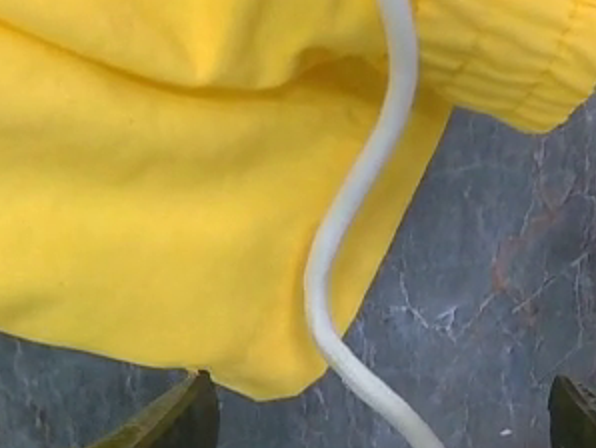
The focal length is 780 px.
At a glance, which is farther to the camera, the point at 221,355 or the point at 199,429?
the point at 221,355

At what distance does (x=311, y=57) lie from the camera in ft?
0.50

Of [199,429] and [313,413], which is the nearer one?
[199,429]

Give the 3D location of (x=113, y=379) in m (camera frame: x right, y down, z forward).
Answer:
(-0.040, 0.034, 0.174)

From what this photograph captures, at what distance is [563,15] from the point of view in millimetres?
158

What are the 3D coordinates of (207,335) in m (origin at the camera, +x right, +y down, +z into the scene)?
(-0.018, 0.023, 0.161)

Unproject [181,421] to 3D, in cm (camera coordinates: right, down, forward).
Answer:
(-1.8, 3.1, 12.5)

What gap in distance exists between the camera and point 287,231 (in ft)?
0.55

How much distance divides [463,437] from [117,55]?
0.476 feet

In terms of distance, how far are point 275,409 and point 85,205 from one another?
2.87 inches

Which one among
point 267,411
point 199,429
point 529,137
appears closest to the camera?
point 199,429

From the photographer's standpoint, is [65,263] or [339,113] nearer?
[65,263]

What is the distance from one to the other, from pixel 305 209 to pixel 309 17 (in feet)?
0.14

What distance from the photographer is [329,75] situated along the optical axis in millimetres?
168

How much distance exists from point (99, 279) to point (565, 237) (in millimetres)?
141

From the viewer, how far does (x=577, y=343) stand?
239 mm

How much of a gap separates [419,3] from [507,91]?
29mm

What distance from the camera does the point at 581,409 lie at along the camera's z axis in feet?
0.40

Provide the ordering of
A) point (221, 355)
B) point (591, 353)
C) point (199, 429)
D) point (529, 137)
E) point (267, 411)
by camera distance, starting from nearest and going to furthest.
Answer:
1. point (199, 429)
2. point (221, 355)
3. point (267, 411)
4. point (529, 137)
5. point (591, 353)

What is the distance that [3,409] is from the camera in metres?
0.16

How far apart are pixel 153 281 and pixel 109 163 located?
2.4 centimetres

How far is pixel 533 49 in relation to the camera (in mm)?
159

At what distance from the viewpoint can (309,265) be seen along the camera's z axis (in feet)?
0.56
